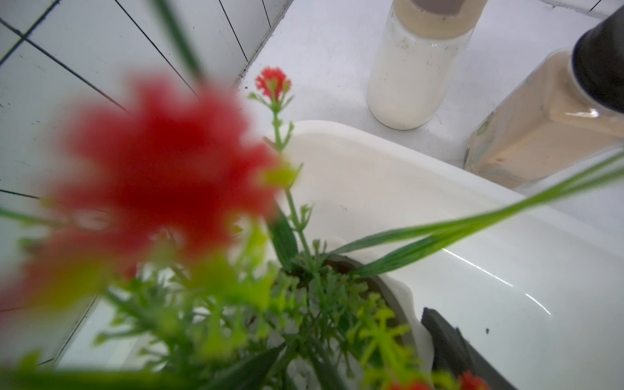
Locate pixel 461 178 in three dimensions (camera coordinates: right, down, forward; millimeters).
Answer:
(68, -8, 108)

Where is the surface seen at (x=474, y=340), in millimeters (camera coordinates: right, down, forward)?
(103, 92, 149)

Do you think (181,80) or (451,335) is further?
(181,80)

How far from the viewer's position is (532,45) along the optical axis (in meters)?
0.203

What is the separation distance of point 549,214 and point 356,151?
0.094m

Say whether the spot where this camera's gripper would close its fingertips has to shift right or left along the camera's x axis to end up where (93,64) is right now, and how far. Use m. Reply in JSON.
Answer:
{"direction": "left", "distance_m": 0.155}

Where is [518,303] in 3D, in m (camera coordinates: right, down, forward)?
(0.136, 0.070, 0.152)

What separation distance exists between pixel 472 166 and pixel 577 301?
11.0 cm

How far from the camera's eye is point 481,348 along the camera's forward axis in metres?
0.147

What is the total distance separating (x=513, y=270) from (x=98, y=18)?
323 mm

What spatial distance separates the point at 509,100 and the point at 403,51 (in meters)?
0.077

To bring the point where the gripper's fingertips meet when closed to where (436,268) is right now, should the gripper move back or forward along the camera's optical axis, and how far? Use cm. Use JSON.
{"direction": "forward", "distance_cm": 6.6}

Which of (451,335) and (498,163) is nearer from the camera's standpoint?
(451,335)

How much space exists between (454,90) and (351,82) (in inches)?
3.62

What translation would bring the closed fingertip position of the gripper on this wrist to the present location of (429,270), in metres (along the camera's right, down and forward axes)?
(0.078, 0.001, 0.066)

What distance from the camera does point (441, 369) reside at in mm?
73

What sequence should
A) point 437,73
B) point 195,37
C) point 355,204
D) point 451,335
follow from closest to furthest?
point 451,335
point 437,73
point 355,204
point 195,37

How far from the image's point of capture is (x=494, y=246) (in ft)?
0.509

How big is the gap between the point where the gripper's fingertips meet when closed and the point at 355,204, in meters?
0.095

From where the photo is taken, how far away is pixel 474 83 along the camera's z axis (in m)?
0.198

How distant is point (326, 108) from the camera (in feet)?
0.658

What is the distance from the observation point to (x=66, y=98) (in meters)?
0.143

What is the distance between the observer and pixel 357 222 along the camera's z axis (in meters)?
0.172

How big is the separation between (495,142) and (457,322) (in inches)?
4.66

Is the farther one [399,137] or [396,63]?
[399,137]

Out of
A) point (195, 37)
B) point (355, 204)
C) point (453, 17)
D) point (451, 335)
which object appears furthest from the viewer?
point (195, 37)

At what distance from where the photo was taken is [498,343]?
0.147m
